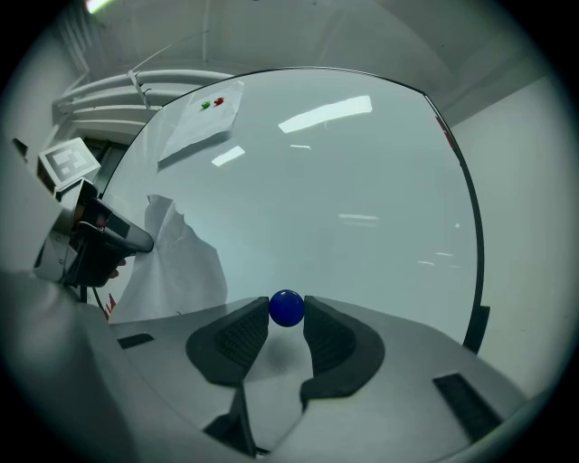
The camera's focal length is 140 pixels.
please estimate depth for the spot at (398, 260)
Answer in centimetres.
Its depth is about 12.0 centimetres.
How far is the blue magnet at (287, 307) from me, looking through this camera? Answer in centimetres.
The depth is 9.9 centimetres.
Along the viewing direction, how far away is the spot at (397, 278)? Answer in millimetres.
It's about 115 millimetres away.
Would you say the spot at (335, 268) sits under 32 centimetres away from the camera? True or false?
True.
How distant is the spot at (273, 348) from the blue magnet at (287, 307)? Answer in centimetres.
roughly 6.4 centimetres
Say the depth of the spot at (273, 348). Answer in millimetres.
About 113 millimetres.
